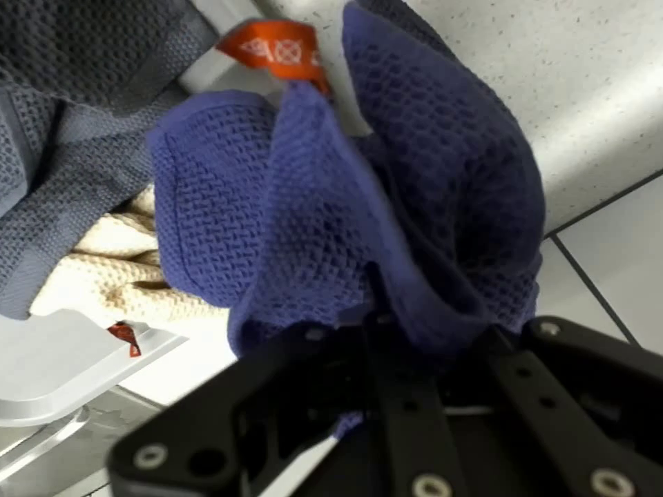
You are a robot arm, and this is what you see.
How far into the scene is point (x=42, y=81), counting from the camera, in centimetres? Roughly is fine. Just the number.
21
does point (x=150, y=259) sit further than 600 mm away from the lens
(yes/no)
no
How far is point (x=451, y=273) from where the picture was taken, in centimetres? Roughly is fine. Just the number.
13
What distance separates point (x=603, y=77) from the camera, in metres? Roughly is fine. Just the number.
0.34
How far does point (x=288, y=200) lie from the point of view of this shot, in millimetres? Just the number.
145
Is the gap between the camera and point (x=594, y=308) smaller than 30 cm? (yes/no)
no
